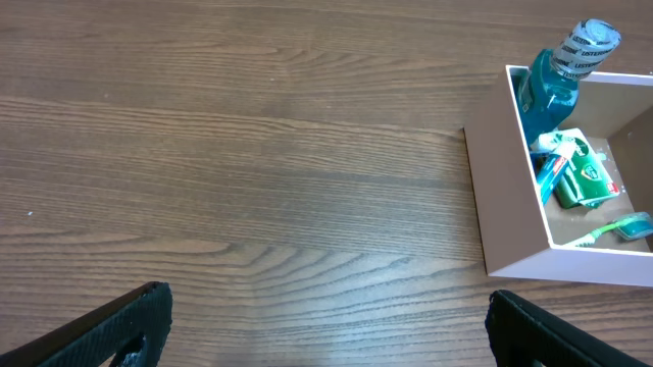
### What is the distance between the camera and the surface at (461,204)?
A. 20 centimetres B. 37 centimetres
B

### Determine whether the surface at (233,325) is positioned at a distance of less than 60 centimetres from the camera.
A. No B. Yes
B

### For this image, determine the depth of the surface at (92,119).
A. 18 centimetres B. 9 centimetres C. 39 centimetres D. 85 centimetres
C

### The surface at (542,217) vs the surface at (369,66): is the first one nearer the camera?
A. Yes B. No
A

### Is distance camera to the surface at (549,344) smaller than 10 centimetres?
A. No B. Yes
B

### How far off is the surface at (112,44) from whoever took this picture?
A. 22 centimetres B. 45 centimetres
B

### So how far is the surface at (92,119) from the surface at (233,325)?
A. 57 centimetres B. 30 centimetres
B

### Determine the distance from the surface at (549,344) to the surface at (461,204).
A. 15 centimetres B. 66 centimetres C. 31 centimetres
C

